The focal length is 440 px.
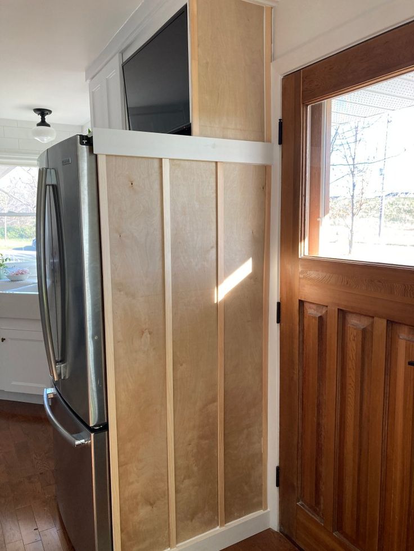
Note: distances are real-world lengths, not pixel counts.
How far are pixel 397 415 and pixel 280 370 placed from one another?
59 cm

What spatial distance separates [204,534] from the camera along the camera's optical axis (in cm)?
191

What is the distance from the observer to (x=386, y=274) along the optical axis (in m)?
1.45

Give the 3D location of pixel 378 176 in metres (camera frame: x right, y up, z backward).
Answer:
(0.58, 0.34, -1.49)

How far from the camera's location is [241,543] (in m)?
1.99

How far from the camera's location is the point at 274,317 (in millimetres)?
1954

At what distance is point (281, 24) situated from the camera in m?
1.78

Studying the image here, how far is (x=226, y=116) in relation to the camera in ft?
5.86

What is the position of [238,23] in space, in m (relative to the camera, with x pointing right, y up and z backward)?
(0.12, 1.01, -1.76)

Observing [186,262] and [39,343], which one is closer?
[186,262]

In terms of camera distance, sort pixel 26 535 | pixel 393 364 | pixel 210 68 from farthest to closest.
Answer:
pixel 26 535 → pixel 210 68 → pixel 393 364

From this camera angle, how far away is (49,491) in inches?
93.9

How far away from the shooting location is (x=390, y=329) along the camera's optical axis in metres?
1.46

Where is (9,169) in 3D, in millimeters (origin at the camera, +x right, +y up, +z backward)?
(-1852, 996, -4133)

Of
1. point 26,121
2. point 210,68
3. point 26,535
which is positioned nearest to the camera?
point 210,68

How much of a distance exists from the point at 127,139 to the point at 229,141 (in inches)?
17.0

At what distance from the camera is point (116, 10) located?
2020 millimetres

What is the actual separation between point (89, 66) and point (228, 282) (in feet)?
5.75

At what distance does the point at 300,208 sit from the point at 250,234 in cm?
24

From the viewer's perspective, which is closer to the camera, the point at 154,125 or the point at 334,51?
the point at 334,51

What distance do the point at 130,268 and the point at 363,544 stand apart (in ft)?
4.41

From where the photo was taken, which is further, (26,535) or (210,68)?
(26,535)

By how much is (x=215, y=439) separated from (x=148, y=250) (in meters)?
0.87
